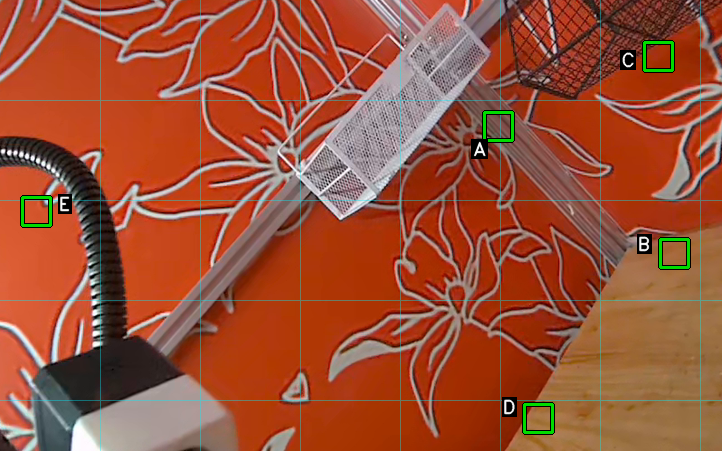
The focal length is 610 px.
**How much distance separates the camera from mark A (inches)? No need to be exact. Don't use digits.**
thirty-seven inches

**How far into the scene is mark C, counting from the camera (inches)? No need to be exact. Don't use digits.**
twenty-eight inches

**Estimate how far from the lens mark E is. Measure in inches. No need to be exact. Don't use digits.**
twenty-nine inches

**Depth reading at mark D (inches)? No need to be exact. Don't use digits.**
thirty-one inches

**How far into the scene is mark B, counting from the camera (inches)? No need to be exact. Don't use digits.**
thirty-two inches

